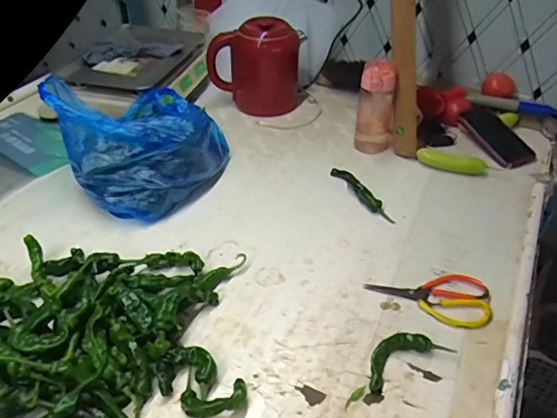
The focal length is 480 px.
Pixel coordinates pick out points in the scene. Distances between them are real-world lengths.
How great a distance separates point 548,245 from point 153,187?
1.134 m

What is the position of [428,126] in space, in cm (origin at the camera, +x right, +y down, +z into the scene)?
(34.2, -18.9, 110.2)

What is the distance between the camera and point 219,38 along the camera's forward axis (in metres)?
1.174

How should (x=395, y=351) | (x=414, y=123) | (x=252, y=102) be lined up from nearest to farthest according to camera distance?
1. (x=395, y=351)
2. (x=414, y=123)
3. (x=252, y=102)

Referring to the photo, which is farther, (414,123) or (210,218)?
(414,123)

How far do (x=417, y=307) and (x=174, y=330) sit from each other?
1.121 feet

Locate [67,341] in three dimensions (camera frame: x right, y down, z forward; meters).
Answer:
(-0.262, 0.165, 0.599)

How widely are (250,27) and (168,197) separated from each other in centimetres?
53.4

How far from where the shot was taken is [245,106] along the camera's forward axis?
1.264 meters

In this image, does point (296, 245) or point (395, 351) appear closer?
point (395, 351)

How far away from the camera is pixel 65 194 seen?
932 mm

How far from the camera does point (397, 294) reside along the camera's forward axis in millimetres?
717

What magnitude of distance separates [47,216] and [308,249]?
19.09 inches

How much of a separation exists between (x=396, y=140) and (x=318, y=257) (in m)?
0.399

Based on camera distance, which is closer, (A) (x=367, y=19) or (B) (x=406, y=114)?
(B) (x=406, y=114)

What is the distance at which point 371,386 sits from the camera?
1.945 feet

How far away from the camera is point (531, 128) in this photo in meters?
1.167

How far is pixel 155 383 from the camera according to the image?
600 mm

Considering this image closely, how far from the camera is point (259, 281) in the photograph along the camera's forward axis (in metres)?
0.744

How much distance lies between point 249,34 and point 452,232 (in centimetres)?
67.9

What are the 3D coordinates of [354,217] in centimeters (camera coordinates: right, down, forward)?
(13.6, 1.6, 86.3)

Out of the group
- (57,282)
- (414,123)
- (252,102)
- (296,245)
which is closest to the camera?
(57,282)

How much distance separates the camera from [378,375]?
598 millimetres
